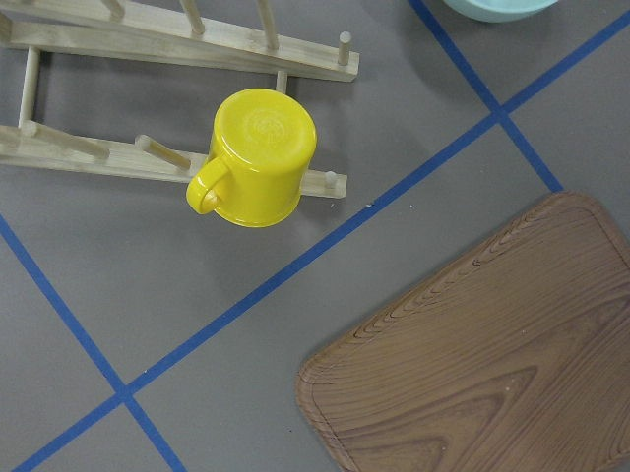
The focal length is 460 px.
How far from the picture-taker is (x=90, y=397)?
1.274ft

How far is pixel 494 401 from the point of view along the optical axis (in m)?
0.373

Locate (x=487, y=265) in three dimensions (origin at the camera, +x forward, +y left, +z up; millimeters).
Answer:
(374, -141, -23)

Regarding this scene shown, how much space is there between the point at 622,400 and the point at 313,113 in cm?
34.9

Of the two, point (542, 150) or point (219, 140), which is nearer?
point (219, 140)

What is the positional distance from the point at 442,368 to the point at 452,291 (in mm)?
63

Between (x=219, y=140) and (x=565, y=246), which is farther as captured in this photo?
(x=565, y=246)

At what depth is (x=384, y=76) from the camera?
1.281 feet

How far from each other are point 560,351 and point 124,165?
0.369m

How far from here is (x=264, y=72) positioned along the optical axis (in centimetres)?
38.6

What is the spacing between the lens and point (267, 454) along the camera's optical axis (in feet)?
1.263

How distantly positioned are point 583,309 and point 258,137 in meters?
0.294

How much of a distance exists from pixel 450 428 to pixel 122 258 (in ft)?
1.011

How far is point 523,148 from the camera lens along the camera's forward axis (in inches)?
15.30

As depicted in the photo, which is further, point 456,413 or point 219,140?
point 456,413

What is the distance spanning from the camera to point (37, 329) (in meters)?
0.390

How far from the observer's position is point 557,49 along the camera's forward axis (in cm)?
39.0

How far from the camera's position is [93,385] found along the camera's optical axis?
1.275 ft

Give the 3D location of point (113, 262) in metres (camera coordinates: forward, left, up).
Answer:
(0.390, 0.172, -0.021)

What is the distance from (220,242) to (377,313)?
145 millimetres

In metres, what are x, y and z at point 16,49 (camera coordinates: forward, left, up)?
(0.392, 0.258, 0.163)
